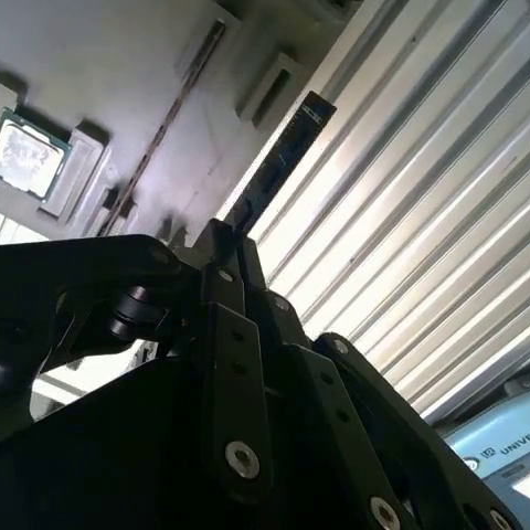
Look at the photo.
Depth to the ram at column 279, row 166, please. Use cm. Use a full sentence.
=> From the lens, the ram at column 279, row 166 is about 13.7 centimeters away.
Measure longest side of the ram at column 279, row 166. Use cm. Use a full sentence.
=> The maximum extent of the ram at column 279, row 166 is roughly 4.9 centimeters.
